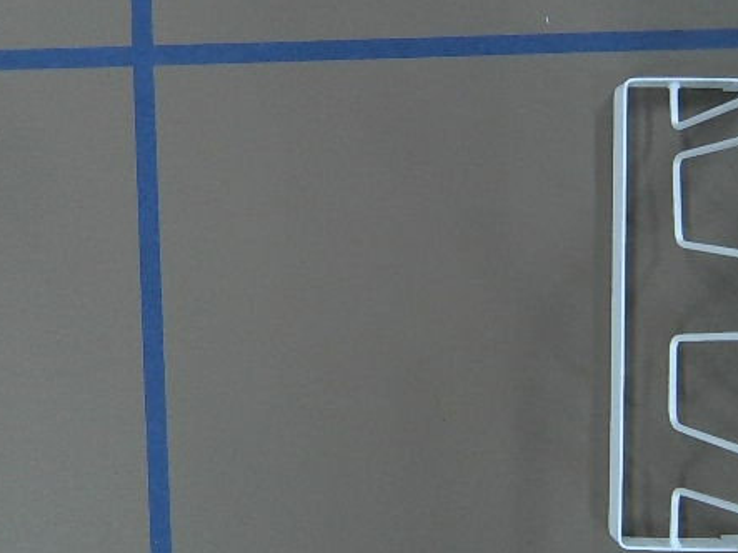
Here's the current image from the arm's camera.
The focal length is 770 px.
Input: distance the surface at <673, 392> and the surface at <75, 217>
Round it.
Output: 31 centimetres
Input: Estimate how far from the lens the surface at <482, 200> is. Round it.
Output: 39 centimetres
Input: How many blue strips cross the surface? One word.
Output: Two
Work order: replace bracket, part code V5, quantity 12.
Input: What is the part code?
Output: The part code is V5.
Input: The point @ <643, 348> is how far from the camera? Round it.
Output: 39 centimetres
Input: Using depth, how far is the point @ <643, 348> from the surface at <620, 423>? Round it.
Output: 4 centimetres
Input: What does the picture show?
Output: A flat grey-brown surface with crossing strips of blue tape and part of a pale frame with bent bars at the right edge.
